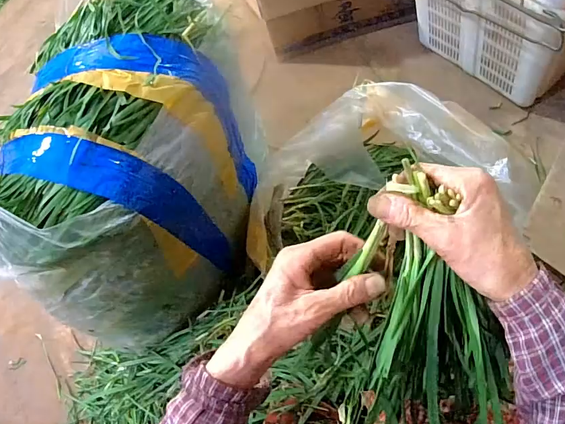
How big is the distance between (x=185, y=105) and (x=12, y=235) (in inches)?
10.23

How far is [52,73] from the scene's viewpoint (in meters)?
0.548

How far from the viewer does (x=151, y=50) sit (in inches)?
19.30

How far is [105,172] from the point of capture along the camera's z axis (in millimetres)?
450

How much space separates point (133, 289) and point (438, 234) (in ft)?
1.448

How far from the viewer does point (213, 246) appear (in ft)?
2.169

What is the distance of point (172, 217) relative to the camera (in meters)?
0.530

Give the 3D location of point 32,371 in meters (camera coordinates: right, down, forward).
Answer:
(-0.674, 0.404, 0.902)

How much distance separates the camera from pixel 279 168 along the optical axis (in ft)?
2.474

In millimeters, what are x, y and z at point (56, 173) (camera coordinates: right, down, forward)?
(-270, -54, 446)

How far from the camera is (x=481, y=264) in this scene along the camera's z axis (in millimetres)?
234

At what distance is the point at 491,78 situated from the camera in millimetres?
958

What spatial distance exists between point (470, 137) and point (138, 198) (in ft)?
1.568

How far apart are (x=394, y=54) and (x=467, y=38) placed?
260 millimetres

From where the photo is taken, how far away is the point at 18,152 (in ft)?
1.644

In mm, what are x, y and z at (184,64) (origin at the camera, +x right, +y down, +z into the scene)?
(-129, -201, 522)
